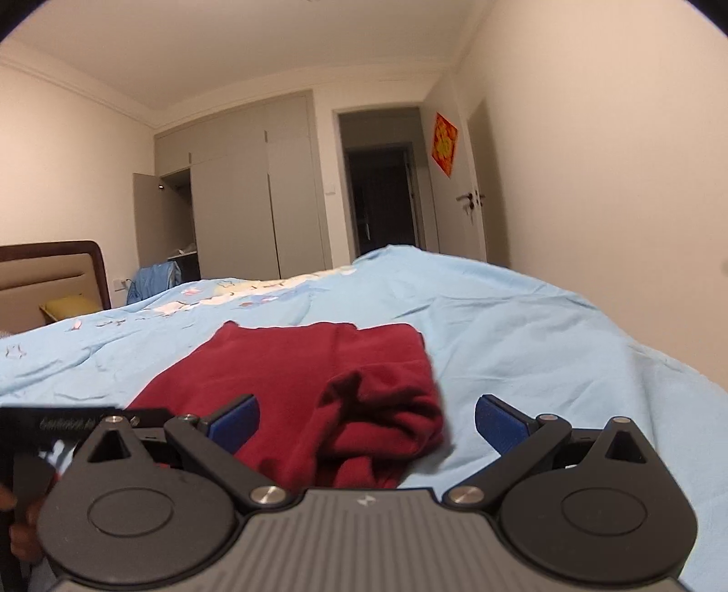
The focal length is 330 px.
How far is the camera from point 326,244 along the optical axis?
2919mm

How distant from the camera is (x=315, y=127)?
2.73m

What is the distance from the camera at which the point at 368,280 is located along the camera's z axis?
838 mm

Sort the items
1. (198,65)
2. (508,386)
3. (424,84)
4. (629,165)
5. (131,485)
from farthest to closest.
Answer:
(424,84), (198,65), (629,165), (508,386), (131,485)

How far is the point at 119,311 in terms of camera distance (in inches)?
44.93

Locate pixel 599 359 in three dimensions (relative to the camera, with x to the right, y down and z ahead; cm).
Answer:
(16.7, 3.0, 20.2)

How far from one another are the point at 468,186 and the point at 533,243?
0.58 m

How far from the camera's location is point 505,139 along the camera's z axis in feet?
6.76

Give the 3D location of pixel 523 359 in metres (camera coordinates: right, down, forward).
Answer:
(0.127, 0.035, 0.256)

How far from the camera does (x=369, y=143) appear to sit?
3638 mm

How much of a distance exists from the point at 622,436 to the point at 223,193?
331.3 centimetres

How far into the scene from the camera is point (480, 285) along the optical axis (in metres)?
0.61

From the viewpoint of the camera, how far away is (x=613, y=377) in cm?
17.2

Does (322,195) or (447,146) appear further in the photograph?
(322,195)

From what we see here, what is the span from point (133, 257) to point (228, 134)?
57.47 inches

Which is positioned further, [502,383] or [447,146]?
[447,146]

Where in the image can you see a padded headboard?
(50,278)

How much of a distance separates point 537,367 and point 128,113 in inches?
147.15
